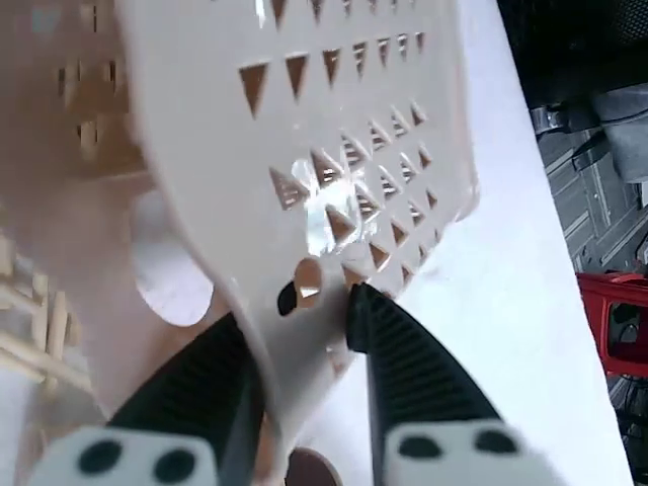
I need to know: is point [41, 443] nearer the camera than point [172, 420] is? (Y/N)
Answer:
N
I need to know: is point [484, 244] nearer the camera than point [599, 304] is? (Y/N)
Answer:
Y
I need to know: is point [27, 428] nearer the camera than point [523, 396] is? (Y/N)
Answer:
Y
How far away does point [92, 420] sit from the point where this was shot?
Answer:
18.6 cm
Quick check: how far is point [599, 304] from point [523, 396]?
Answer:
148.4 cm
